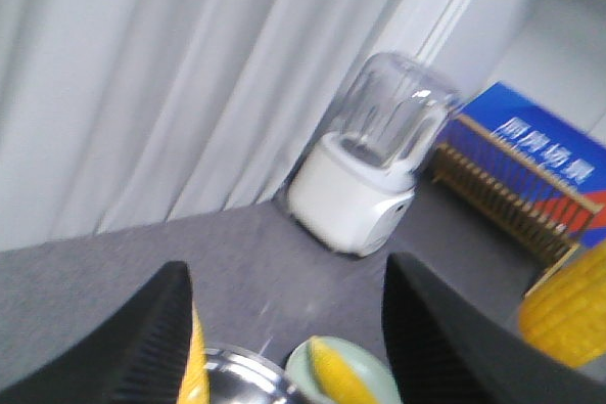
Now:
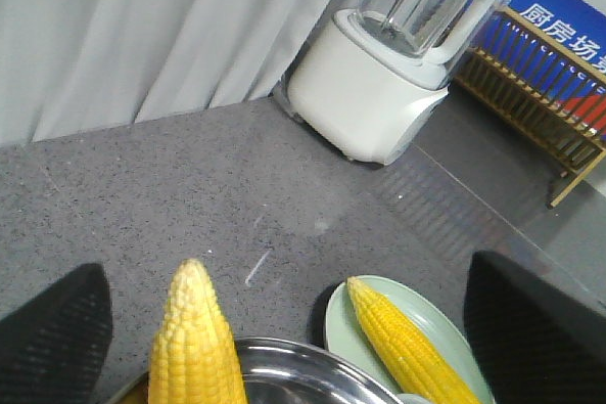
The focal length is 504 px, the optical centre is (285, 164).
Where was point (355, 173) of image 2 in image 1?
[337, 263]
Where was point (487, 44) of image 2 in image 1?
[467, 154]
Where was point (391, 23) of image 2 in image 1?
[364, 142]
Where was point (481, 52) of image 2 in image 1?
[463, 161]
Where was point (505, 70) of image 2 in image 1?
[483, 176]
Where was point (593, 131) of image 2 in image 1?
[559, 229]
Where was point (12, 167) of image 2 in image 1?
[82, 251]
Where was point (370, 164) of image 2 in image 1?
[349, 255]
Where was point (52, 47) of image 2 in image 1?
[114, 173]
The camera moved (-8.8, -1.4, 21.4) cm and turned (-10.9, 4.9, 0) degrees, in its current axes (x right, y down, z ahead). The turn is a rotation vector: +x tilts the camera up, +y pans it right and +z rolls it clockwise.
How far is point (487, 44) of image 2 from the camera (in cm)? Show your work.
Same point in image 1: (467, 154)
Lens distortion: small
Corrected for the turn = (467, 154) rotated by (10.9, -4.9, 0) degrees = (423, 58)
Shift in x = 423 − 487 = -64 px
Pixels from centre = 423 − 285 = 138 px
Depth = (focal length × move right − pixels from centre × move ahead) ÷ shift = (504 × (-8.8) − 138 × 21.4) ÷ (-64) = (-4435.2 − 2953.2) ÷ (-64) = -7388.4 ÷ (-64) = 115.4 cm
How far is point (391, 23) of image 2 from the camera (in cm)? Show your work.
Same point in image 1: (364, 142)
Lens distortion: small
Corrected for the turn = (364, 142) rotated by (10.9, -4.9, 0) degrees = (322, 45)
Shift in x = 322 − 391 = -69 px
Pixels from centre = 322 − 285 = 37 px
Depth = (focal length × move right − pixels from centre × move ahead) ÷ shift = (504 × (-8.8) − 37 × 21.4) ÷ (-69) = (-4435.2 − 791.8) ÷ (-69) = -5227 ÷ (-69) = 75.8 cm
